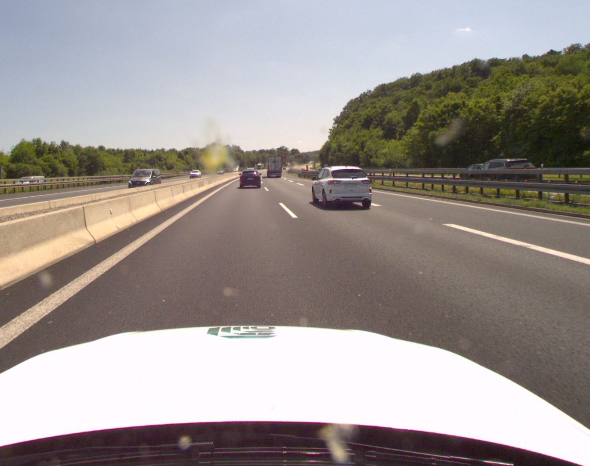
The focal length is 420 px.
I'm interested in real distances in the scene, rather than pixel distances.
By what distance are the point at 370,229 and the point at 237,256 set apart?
4269mm

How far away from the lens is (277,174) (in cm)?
7452

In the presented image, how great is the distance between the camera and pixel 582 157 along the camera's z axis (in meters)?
52.3

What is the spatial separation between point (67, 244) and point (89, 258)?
2.07 feet

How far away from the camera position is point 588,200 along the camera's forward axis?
53.2 feet

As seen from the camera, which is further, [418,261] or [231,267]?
[418,261]

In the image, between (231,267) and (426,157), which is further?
(426,157)

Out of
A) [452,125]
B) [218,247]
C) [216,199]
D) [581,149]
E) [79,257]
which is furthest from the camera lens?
[452,125]

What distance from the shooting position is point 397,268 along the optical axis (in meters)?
6.77

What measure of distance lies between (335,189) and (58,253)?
10.2 m

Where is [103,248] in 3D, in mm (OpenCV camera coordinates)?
(-3810, 324, 7908)

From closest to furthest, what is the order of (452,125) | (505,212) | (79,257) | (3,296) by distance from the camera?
(3,296), (79,257), (505,212), (452,125)

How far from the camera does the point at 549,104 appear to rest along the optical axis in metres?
56.4

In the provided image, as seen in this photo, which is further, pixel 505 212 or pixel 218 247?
pixel 505 212

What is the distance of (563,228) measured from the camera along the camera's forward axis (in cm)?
1141

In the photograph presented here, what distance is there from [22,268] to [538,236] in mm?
10157

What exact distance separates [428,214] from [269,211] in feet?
17.4

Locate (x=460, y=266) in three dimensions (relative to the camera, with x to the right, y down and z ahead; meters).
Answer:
(2.43, 0.45, 6.94)

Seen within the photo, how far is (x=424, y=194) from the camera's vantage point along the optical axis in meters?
25.4

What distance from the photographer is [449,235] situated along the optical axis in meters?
10.1

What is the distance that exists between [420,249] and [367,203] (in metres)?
7.27

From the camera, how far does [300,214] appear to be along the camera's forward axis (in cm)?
1444

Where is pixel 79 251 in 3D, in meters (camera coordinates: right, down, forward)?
(-4.16, 0.37, 7.63)
